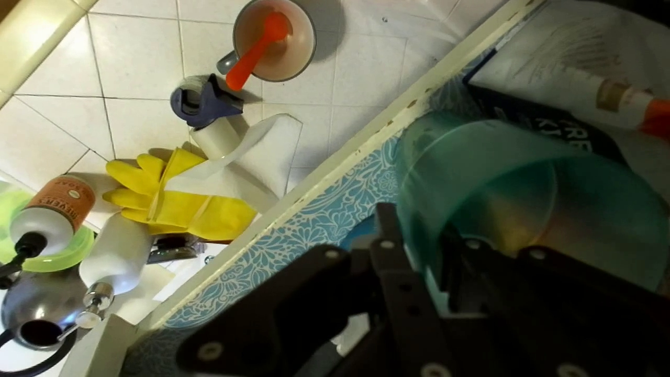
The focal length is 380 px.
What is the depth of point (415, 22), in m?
0.406
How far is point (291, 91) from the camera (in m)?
0.586
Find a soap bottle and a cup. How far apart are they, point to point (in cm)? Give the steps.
Soap bottle: pixel (110, 268), depth ≈ 51.4 cm
Cup: pixel (285, 61), depth ≈ 49.9 cm
Gap across the image ≈ 36.1 cm
Depth gap = 51.4 − 49.9 = 1.5 cm
Straight-line distance = √(gap across the image² + depth gap²) = √(36.1² + 1.5²) = 36.1 cm
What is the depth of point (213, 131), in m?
0.539
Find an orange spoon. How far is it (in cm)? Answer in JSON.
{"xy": [275, 25], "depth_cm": 50.4}
